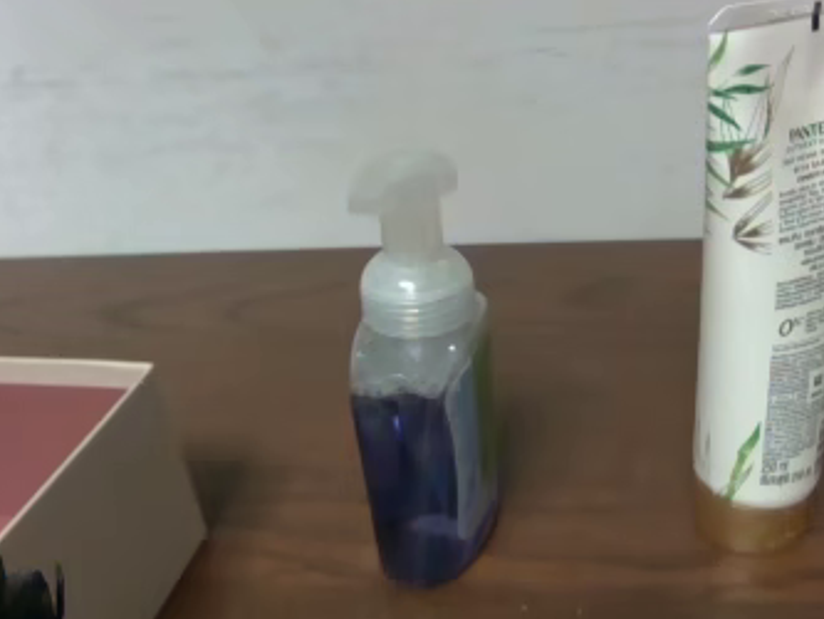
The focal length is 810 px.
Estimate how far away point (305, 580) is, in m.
0.337
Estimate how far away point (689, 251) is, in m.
0.585
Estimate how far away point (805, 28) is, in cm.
24.0
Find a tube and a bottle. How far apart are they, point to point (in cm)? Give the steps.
Tube: pixel (795, 70), depth ~ 24.2 cm
Bottle: pixel (421, 340), depth ~ 28.4 cm
Offset across the image ~ 14.1 cm
Depth offset = 28.4 - 24.2 = 4.2 cm
Straight-line distance = sqrt(offset across the image**2 + depth offset**2) = sqrt(14.1**2 + 4.2**2) = 14.7 cm
